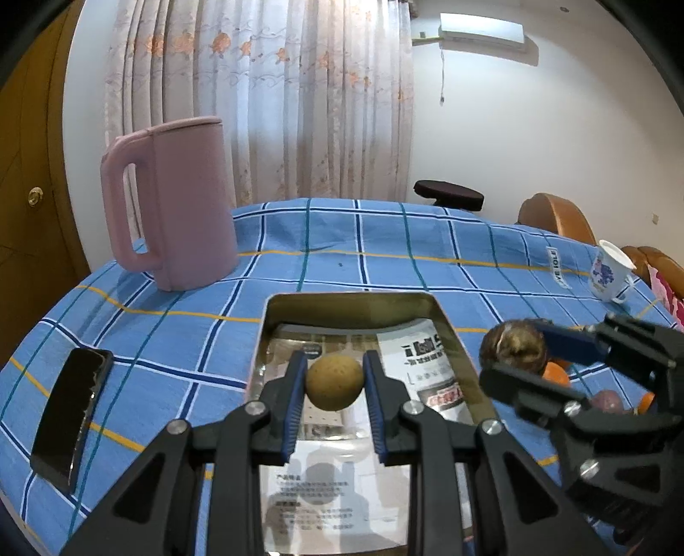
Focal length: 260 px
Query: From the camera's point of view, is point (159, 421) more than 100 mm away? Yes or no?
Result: Yes
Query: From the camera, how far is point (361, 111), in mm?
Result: Roughly 1445 mm from the viewpoint.
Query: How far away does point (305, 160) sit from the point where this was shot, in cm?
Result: Depth: 126.4 cm.
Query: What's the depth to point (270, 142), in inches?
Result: 40.7 in.
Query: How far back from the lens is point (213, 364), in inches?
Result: It's about 8.0 in away.
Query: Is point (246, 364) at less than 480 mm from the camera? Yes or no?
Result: Yes
